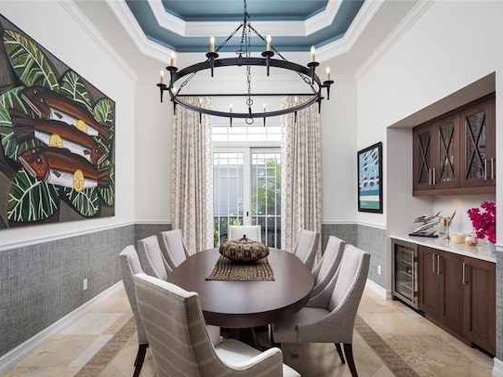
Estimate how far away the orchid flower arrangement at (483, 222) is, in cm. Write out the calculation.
Edge pixels: (491, 201), (491, 243)
Physical span ~ 35.8 cm
Span in pixels = 243 - 201 = 42 px
Focal length ~ 300 px
Depth = focal length * physical span / span in pixels = 300 * 35.8 / 42 = 255.7 cm
